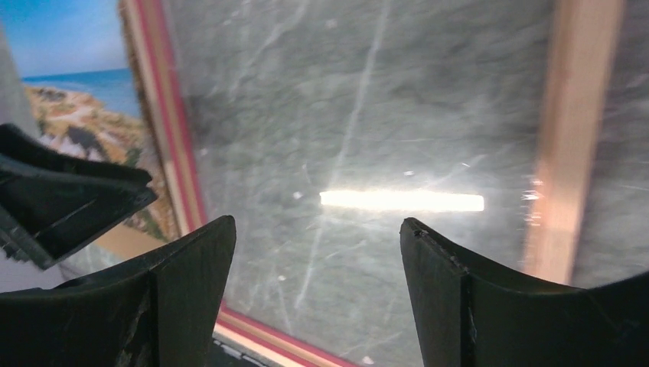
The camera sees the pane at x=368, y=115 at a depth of 21.9 centimeters.
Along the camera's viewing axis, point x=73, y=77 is 40.1 centimeters out.
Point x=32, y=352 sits 5.2 centimeters from the camera.
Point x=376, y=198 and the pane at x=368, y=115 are 5.9 centimeters apart.
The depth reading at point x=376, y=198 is 23.6 centimeters.
